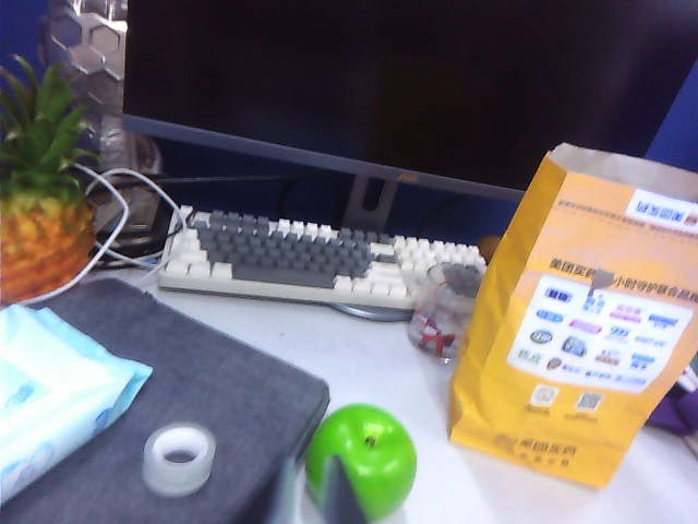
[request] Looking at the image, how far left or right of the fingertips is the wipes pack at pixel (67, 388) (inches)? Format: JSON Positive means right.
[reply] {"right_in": -7.5}
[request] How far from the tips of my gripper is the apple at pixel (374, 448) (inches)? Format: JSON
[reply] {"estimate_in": 10.6}
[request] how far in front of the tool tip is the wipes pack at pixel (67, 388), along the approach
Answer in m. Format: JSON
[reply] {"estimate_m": 0.187}
